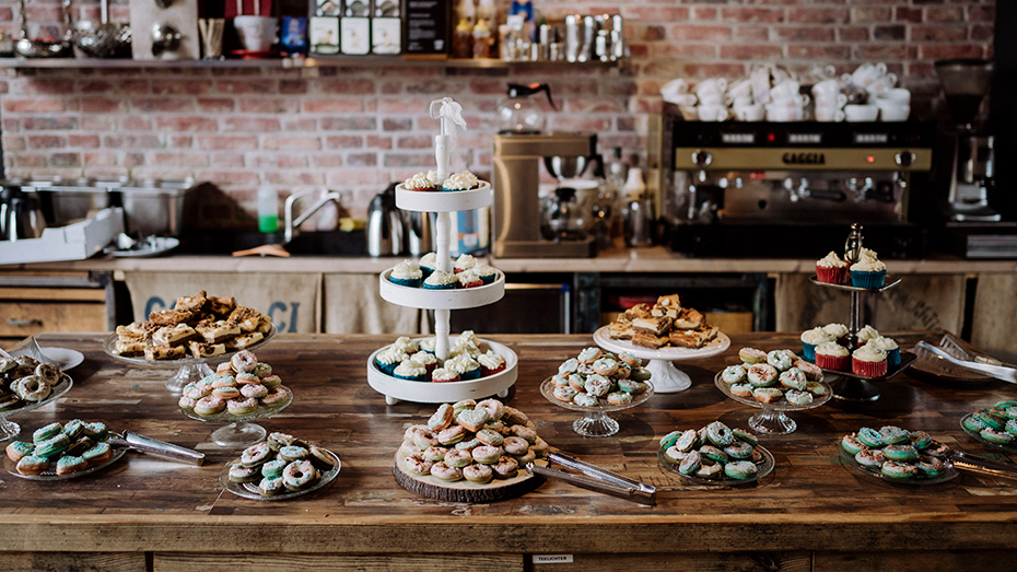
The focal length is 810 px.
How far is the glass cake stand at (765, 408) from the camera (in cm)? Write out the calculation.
Opposite edges: (714, 384), (832, 392)
Physical span ≈ 26.6 cm
Span in pixels = √((832 - 714)² + (392 - 384)²) = 118 px
Distance from the camera = focal length · physical span / span in pixels = 810 · 26.6 / 118 = 182.6 cm
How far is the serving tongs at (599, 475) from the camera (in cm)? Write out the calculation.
Opposite edges: (531, 463), (655, 497)
Physical span ≈ 24.7 cm
Span in pixels = √((655 - 531)² + (497 - 463)²) = 129 px
Distance from the camera = focal length · physical span / span in pixels = 810 · 24.7 / 129 = 155.1 cm
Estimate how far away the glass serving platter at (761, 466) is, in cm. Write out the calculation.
Opposite edges: (659, 466), (774, 459)
Physical span ≈ 23.0 cm
Span in pixels = √((774 - 659)² + (466 - 459)²) = 115 px
Distance from the camera = focal length · physical span / span in pixels = 810 · 23.0 / 115 = 162.0 cm
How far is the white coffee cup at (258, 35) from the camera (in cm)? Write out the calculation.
Opposite edges: (233, 21), (277, 21)
Physical span ≈ 20.7 cm
Span in pixels = 277 - 233 = 44 px
Distance from the camera = focal length · physical span / span in pixels = 810 · 20.7 / 44 = 381.1 cm
